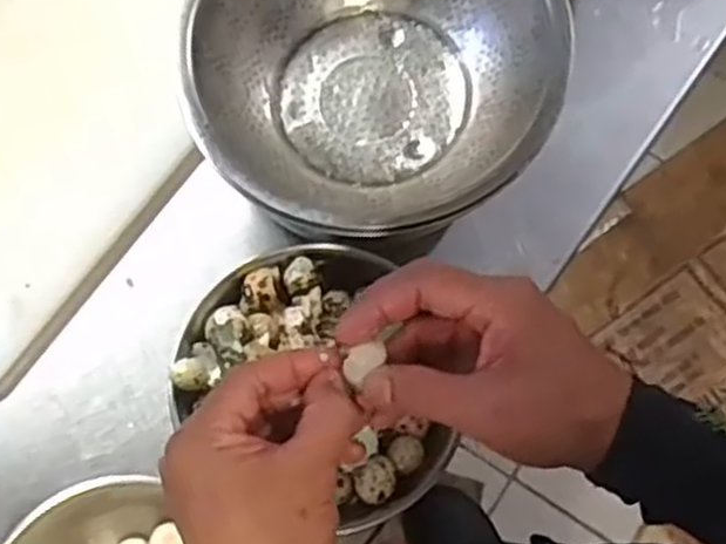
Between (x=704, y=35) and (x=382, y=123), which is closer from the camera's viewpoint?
(x=382, y=123)

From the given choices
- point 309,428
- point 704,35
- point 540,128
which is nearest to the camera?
point 309,428

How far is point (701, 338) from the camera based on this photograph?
1.491 meters

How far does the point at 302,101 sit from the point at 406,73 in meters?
0.075

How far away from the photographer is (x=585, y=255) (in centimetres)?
153.4

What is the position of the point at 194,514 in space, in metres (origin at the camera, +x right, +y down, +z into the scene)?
(-0.077, 0.110, 0.396)

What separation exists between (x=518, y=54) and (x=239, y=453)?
32.1 centimetres

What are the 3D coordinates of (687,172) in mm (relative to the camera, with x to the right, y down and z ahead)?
(549, -166, 1573)

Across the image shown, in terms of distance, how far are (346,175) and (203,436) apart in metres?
0.250

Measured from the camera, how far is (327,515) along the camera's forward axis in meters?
0.404

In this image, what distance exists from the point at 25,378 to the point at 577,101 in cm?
44.5

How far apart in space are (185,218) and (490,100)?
0.222 m

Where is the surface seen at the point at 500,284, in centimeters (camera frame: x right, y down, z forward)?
(6.4, 0.6, 42.8)

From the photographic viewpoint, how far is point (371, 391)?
44.2cm

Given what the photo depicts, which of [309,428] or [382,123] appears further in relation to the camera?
[382,123]

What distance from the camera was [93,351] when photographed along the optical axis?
60.0 centimetres

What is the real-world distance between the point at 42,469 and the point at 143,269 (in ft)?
0.497

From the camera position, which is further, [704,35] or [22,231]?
[704,35]

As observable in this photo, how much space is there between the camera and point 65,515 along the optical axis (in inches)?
21.69

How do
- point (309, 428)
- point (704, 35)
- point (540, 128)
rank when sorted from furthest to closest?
point (704, 35)
point (540, 128)
point (309, 428)

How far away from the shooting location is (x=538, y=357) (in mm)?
416

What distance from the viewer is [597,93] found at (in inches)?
26.97

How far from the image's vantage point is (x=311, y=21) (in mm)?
624
